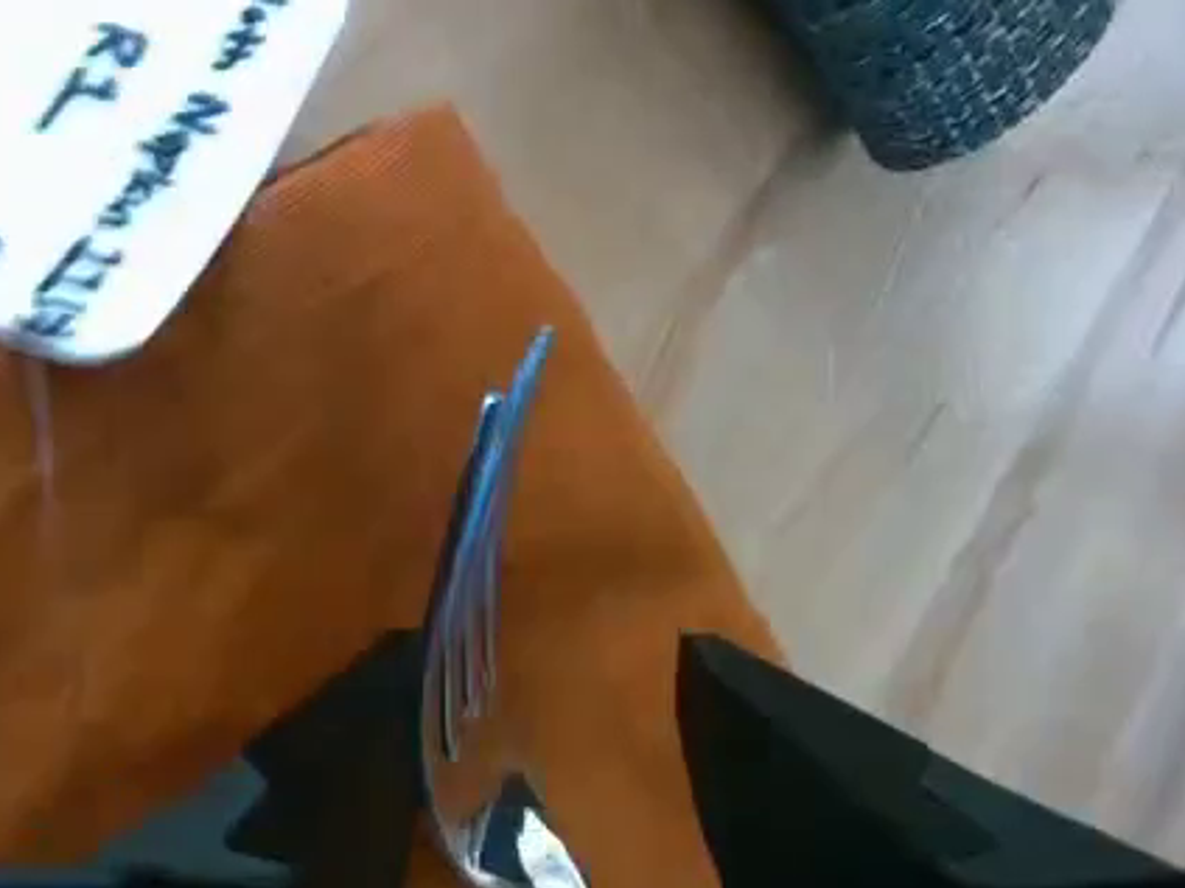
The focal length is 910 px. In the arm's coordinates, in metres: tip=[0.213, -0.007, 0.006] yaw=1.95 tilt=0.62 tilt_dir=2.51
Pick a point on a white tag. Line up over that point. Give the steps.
White tag: at (65, 169)
Spot straight below the gripper: (498, 656)
Gap right in the picture: about -0.052 m
Gap up in the picture: about 0.054 m
Picture right, in the arm's axes = (cos(yaw), sin(yaw)) = (cos(1.95), sin(1.95)) = (-0.370, 0.929)
Picture up, in the arm's axes = (-sin(yaw), cos(yaw)) = (-0.929, -0.370)
Move = gap right * picture right + gap up * picture up = -0.052 * (-0.370, 0.929) + 0.054 * (-0.929, -0.370) = (-0.031, -0.068) m
Target = tip + move = (0.213, -0.007) + (-0.031, -0.068) = (0.182, -0.075) m
Distance to move = sqrt((-0.031)^2 + (-0.068)^2) = 0.075 m
Lined up before moving (within 0.02 m)? 0.075 >= 0.02, so no
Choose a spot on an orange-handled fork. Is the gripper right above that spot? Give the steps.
Orange-handled fork: at (463, 606)
Spot straight below the gripper: (498, 656)
Gap right in the picture: about -0.007 m
Gap up in the picture: about 0.007 m
Picture right, in the arm's axes = (cos(yaw), sin(yaw)) = (cos(1.95), sin(1.95)) = (-0.370, 0.929)
Picture up, in the arm's axes = (-sin(yaw), cos(yaw)) = (-0.929, -0.370)
Move = gap right * picture right + gap up * picture up = -0.007 * (-0.370, 0.929) + 0.007 * (-0.929, -0.370) = (-0.004, -0.009) m
Target = tip + move = (0.213, -0.007) + (-0.004, -0.009) = (0.209, -0.016) m
Distance to move = sqrt((-0.004)^2 + (-0.009)^2) = 0.010 m
Lined up (within 0.02 m)? 0.010 < 0.02, so yes
